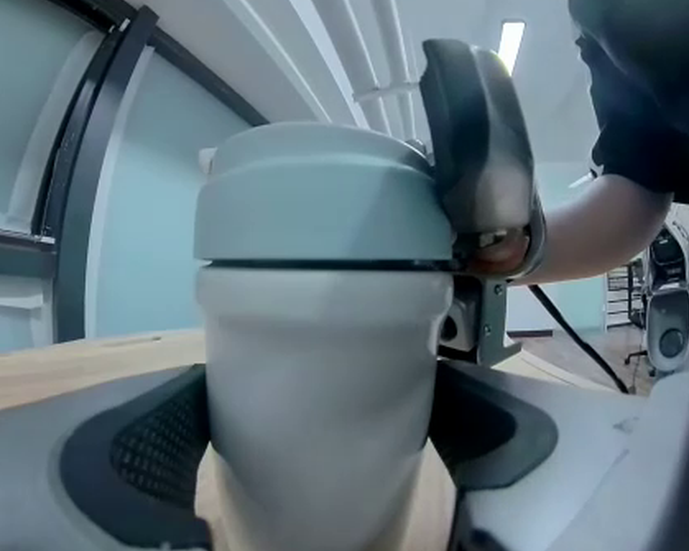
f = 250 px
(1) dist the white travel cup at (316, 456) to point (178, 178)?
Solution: Roughly 110 centimetres.
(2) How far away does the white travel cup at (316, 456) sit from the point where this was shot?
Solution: The camera is 5 centimetres from the white travel cup at (316, 456).
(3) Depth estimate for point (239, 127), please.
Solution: Approximately 113 centimetres.
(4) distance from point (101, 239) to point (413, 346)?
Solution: I'd say 93 centimetres.
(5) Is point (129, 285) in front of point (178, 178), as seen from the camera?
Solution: Yes.
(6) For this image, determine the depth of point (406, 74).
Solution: The camera is 115 centimetres from point (406, 74).
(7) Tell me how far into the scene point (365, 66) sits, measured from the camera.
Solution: Depth: 109 centimetres.
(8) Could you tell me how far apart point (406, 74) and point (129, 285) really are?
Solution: Roughly 170 centimetres in a straight line.
